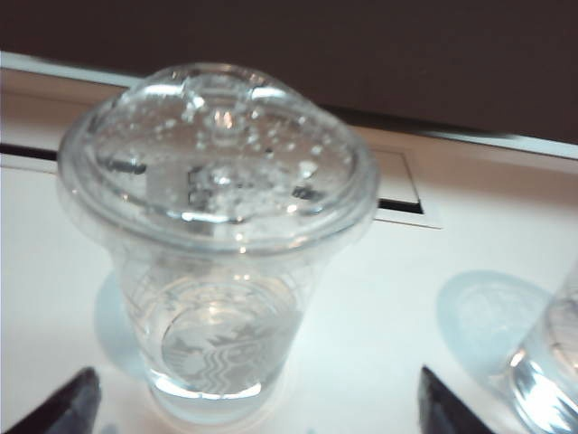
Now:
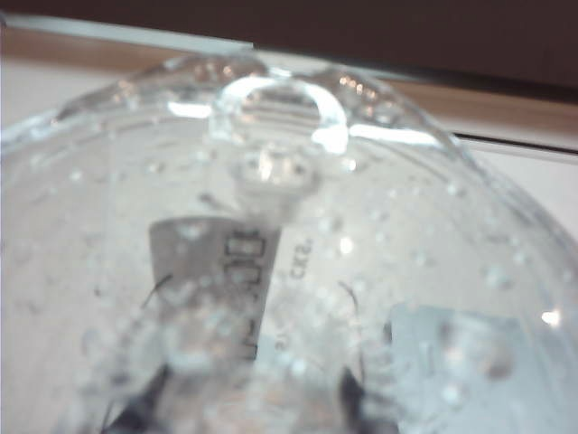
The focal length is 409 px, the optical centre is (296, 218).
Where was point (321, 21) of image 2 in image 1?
[113, 26]
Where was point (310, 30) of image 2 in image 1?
[101, 36]
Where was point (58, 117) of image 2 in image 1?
out of view
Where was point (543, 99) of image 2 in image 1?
[378, 123]
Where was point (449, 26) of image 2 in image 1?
[263, 41]
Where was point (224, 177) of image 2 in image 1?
out of view
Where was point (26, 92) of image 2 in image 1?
out of view
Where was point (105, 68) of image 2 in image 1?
out of view
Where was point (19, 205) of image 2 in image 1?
out of view
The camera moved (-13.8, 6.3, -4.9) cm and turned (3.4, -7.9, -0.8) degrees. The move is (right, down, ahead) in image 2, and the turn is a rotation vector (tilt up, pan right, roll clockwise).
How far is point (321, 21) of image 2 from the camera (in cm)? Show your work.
In image 1: (113, 26)
Lens distortion: small
Corrected for the turn = (113, 26) rotated by (-3.4, 7.9, 0.8) degrees = (183, 61)
Disparity in x = 183 - 321 = -138 px
Pixels from centre = 183 - 296 = -113 px
Depth = (focal length * move right - pixels from centre * move ahead) / disparity = (409 * (-13.8) - (-113) * (-4.9)) / (-138) = (-5644.2 - 553.7) / (-138) = -6197.9 / (-138) = 44.9 cm
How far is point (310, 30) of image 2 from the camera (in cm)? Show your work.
In image 1: (101, 36)
Lens distortion: small
Corrected for the turn = (101, 36) rotated by (-3.4, 7.9, 0.8) degrees = (172, 71)
Disparity in x = 172 - 310 = -138 px
Pixels from centre = 172 - 296 = -124 px
Depth = (focal length * move right - pixels from centre * move ahead) / disparity = (409 * (-13.8) - (-124) * (-4.9)) / (-138) = (-5644.2 - 607.6) / (-138) = -6251.8 / (-138) = 45.3 cm
